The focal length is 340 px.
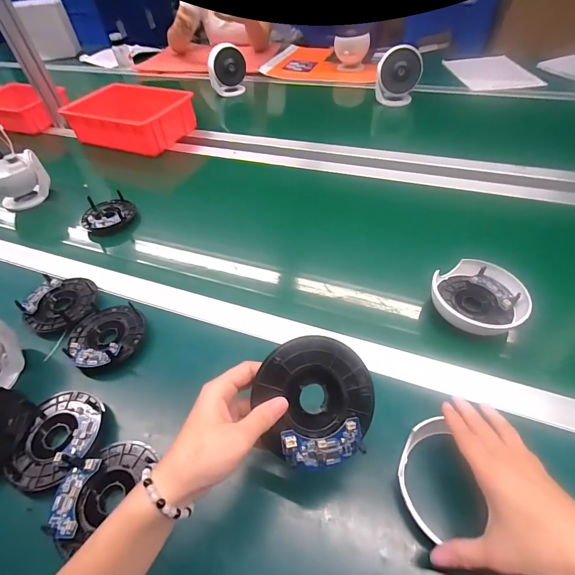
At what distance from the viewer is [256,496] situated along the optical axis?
343 mm

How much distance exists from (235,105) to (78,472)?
110.1 centimetres

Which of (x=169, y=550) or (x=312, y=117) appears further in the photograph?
(x=312, y=117)

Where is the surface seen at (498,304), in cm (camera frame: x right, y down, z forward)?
(28.5, 2.3, 45.6)

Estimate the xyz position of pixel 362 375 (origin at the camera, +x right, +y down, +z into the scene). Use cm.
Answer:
(6.5, 7.7, 29.2)

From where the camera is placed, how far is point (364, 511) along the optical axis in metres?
0.324

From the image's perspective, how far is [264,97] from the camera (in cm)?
135.5

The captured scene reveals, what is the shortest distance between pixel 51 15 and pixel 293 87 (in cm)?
100.6

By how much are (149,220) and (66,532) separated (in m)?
0.884

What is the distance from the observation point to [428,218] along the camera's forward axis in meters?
1.132

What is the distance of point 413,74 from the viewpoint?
89.7 centimetres

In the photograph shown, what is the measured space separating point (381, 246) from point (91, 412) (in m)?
1.100

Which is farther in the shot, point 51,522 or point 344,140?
point 344,140

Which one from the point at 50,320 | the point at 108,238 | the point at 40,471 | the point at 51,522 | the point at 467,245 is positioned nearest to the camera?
the point at 51,522

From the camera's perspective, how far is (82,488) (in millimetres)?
330

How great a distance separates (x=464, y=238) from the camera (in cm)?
106.8

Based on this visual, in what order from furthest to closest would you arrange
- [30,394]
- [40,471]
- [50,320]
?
[50,320] → [30,394] → [40,471]

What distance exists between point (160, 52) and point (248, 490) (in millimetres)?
1612

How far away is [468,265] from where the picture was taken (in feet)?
1.588

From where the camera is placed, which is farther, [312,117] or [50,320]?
[312,117]

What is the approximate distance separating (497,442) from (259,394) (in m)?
0.214

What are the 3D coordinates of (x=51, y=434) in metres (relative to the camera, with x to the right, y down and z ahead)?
(-0.264, 0.164, 0.377)

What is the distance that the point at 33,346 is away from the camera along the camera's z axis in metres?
0.467
